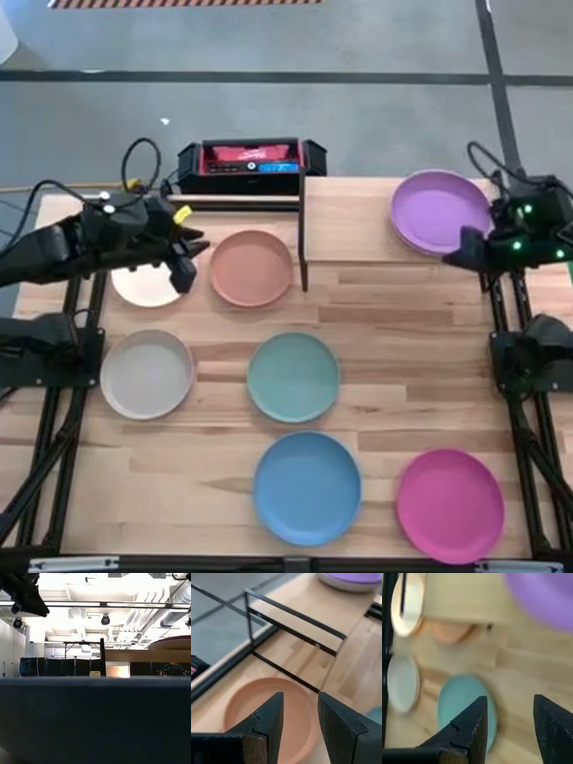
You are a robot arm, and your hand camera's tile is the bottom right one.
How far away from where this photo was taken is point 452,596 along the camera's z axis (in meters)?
0.286

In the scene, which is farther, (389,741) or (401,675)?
(389,741)

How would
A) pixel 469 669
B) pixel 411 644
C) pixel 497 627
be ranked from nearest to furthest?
pixel 497 627
pixel 469 669
pixel 411 644

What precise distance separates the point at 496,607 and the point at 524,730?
242 millimetres

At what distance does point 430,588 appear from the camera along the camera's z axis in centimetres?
32.3

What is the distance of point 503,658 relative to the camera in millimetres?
411

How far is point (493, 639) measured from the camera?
42.8 cm

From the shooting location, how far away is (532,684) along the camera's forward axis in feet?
1.202

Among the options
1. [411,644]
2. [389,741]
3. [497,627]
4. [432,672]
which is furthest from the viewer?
[389,741]

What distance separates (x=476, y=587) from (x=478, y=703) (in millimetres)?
198

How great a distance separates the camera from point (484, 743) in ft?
0.297

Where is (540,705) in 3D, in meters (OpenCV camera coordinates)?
(0.027, 0.016, 0.091)

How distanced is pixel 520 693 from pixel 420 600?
0.416m

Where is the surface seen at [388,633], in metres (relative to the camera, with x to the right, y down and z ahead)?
(-0.304, -0.119, 0.745)

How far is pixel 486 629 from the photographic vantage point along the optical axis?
0.442m

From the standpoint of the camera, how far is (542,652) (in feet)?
1.157

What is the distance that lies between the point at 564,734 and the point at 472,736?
0.030m

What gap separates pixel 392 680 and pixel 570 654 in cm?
59.8

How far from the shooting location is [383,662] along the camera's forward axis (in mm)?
734

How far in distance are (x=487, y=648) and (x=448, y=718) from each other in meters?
0.209

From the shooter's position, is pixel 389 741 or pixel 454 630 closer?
pixel 454 630

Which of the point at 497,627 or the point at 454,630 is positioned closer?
the point at 497,627

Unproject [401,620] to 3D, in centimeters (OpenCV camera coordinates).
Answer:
(-24.0, -15.4, 68.9)
